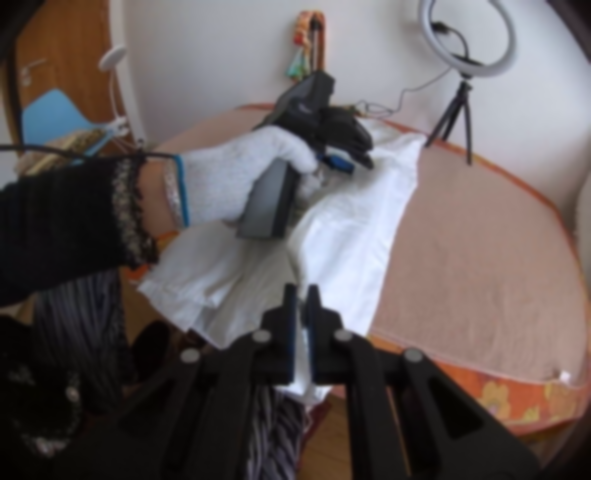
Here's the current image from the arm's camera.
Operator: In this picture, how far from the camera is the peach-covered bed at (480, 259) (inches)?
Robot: roughly 8.9 inches
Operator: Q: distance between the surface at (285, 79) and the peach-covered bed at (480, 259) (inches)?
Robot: roughly 29.8 inches
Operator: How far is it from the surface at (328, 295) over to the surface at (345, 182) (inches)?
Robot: roughly 7.6 inches
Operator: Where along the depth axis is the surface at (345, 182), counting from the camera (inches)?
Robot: roughly 11.9 inches
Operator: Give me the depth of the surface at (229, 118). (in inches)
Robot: roughly 24.6 inches
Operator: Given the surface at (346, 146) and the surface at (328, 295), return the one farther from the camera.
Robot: the surface at (346, 146)
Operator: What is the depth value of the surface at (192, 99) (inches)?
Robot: roughly 36.4 inches
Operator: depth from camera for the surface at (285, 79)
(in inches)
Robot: roughly 25.7 inches
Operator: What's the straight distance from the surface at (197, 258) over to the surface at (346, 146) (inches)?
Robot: roughly 8.1 inches
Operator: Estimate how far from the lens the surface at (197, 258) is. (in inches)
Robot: roughly 9.0 inches
